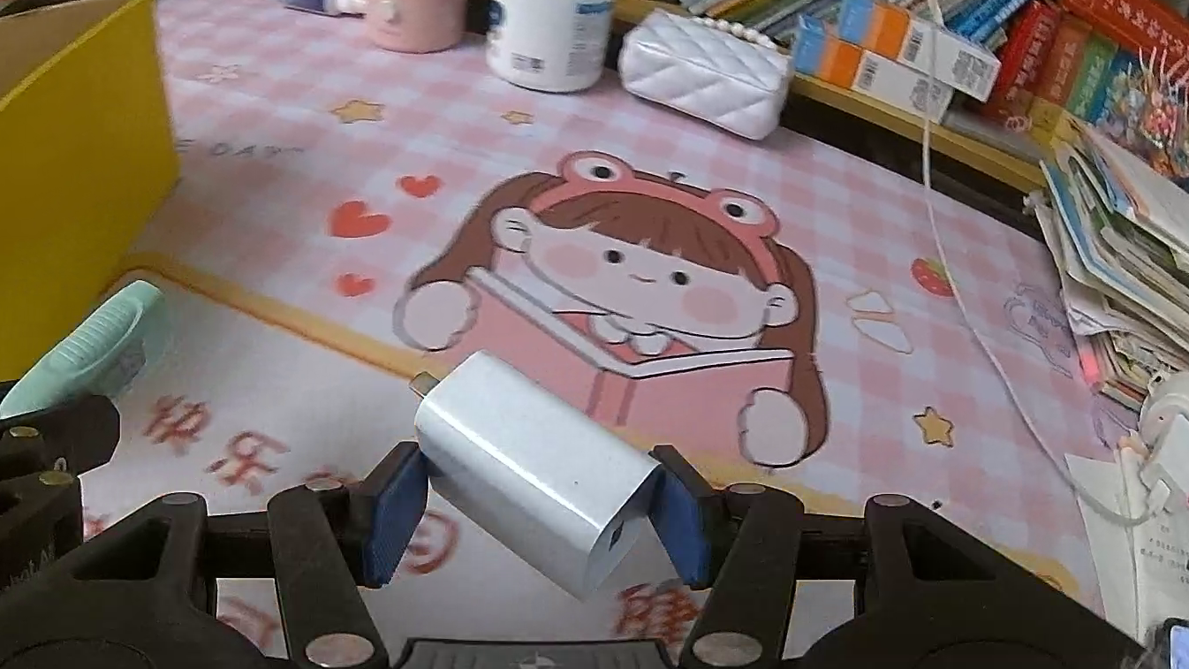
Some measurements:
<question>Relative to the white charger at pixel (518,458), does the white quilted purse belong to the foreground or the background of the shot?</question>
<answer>the background</answer>
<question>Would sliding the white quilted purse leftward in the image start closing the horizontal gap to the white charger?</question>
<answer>yes</answer>
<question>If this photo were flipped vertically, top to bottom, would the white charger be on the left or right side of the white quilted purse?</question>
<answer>left</answer>
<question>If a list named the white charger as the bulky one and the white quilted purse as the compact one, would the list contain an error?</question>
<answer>yes</answer>
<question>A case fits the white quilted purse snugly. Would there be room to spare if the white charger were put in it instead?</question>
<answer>yes</answer>
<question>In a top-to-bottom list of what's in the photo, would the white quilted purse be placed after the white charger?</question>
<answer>no</answer>
